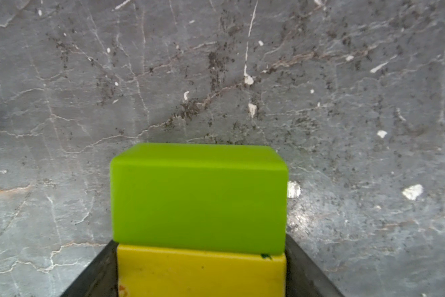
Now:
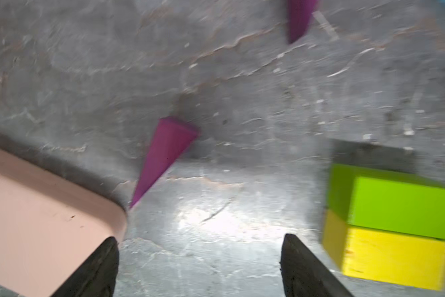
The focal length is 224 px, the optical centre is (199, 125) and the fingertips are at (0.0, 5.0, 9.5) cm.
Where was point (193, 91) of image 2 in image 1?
out of view
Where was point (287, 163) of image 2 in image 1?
[79, 150]
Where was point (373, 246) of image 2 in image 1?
[156, 276]
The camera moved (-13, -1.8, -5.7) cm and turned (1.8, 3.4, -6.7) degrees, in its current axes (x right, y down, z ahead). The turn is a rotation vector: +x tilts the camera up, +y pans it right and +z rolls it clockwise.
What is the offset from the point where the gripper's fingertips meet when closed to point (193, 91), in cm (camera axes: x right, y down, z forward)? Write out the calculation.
In image 1: out of view, so can't triangulate
Estimated depth ≈ 16.3 cm
Right of the camera ≈ -0.5 cm
Down from the camera ≈ -2.3 cm
From the fingertips = (right, down, depth) - fingertips = (-0.5, -2.3, 16.3) - (0.0, 5.0, 9.5) = (-0.5, -7.3, 6.8) cm
If I closed now, would that point be between the fingertips? no
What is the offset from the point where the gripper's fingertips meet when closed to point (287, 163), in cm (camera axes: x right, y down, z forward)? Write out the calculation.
In image 1: (79, 150)
Lens distortion: small
Corrected for the turn = (79, 150) rotated by (-1.8, -3.4, 6.7) degrees = (58, 143)
Disparity in x = 58 - 287 = -229 px
Pixels from centre = 58 - 199 = -141 px
Depth = (focal length * move right - pixels from centre * move ahead) / disparity = (224 * (-13) - (-141) * (-5.7)) / (-229) = (-2912 - 803.7) / (-229) = -3715.7 / (-229) = 16.2 cm
Right of the camera ≈ 6.4 cm
Down from the camera ≈ 2.6 cm
From the fingertips = (right, down, depth) - fingertips = (6.4, 2.6, 16.2) - (0.0, 5.0, 9.5) = (6.4, -2.4, 6.7) cm
If I closed now, would that point be between the fingertips? no
